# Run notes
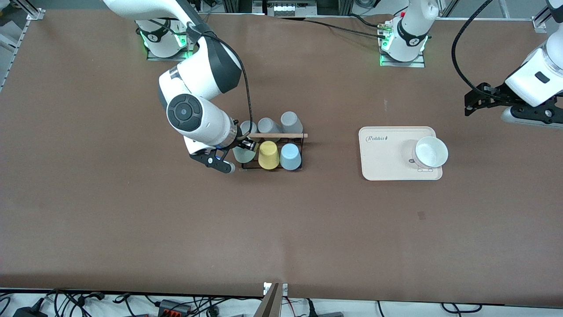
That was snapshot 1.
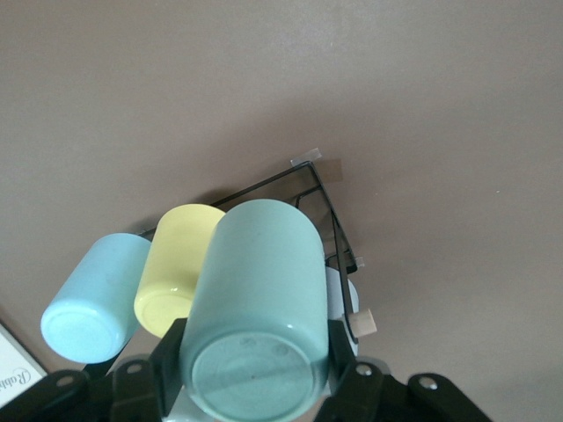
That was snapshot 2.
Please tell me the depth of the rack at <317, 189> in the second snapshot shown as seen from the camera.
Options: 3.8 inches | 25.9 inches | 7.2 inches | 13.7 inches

13.7 inches

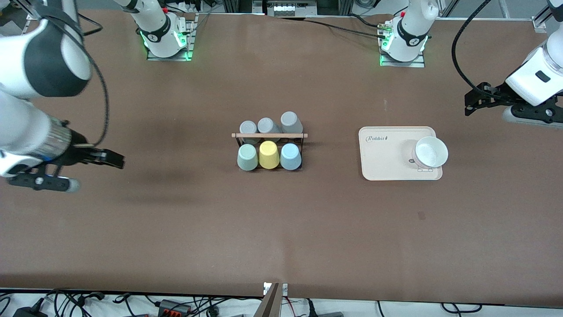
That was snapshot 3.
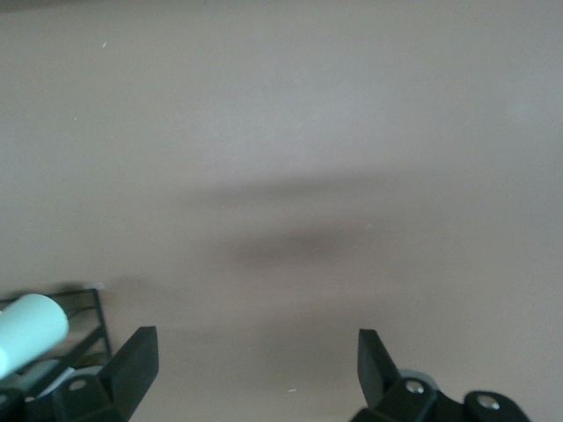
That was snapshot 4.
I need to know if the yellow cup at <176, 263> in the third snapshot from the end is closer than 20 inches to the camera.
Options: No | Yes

Yes

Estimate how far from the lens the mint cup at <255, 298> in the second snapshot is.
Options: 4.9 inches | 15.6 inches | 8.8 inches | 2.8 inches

4.9 inches

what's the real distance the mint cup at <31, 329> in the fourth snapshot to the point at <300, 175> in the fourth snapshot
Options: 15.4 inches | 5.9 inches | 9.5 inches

15.4 inches

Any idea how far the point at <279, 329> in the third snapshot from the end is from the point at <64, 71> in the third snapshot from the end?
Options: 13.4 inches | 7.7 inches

13.4 inches

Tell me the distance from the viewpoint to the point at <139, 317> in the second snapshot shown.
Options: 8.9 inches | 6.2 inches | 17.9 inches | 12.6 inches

8.9 inches

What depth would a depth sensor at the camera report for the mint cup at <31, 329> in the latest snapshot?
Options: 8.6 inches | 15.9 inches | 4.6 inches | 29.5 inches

15.9 inches

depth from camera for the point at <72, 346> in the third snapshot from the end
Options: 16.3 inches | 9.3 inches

9.3 inches

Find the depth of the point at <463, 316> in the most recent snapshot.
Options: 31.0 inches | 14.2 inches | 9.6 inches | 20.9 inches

20.9 inches

